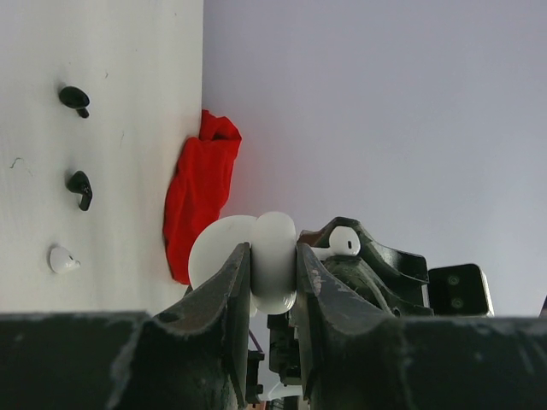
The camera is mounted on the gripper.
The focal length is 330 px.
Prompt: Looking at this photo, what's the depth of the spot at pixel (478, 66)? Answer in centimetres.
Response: About 70.4 centimetres.

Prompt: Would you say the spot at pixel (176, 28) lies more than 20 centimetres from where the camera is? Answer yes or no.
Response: Yes.

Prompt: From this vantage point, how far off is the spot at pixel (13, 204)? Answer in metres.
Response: About 0.181 metres.

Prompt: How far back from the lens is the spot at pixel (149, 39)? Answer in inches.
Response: About 14.1 inches.

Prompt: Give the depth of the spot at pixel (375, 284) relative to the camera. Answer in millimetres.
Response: About 186 millimetres.

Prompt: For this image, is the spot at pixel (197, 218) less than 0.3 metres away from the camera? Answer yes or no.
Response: No.

